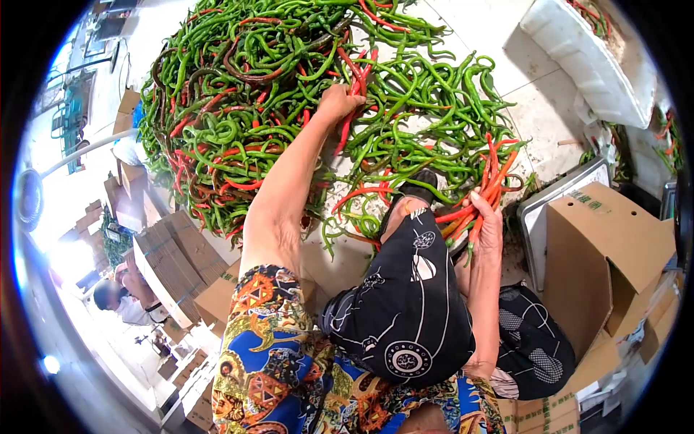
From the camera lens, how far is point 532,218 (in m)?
0.386

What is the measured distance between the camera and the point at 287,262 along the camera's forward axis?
0.258 m

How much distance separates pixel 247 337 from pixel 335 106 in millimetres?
371

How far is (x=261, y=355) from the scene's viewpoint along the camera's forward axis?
0.510ft

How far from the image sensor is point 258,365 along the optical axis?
0.481 ft

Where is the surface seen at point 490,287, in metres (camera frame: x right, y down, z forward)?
(0.236, 0.118, 0.318)

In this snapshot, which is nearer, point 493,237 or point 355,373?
point 355,373

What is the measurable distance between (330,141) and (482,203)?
409 millimetres

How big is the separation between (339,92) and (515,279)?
708 mm

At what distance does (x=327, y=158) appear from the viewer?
0.584 meters

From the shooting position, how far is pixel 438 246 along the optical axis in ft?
0.886

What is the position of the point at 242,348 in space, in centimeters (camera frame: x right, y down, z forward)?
(-10.0, 11.6, 15.7)

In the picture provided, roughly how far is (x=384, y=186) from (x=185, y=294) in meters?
0.911

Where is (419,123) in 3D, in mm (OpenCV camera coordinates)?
(155, -227, 474)

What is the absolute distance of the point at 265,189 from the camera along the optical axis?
0.297m

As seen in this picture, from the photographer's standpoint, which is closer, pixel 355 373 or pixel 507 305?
pixel 355 373

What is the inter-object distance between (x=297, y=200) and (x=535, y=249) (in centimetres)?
54.6

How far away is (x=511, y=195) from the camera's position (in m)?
0.469

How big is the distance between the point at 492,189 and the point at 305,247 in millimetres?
589

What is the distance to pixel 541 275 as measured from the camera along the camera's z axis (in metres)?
0.420
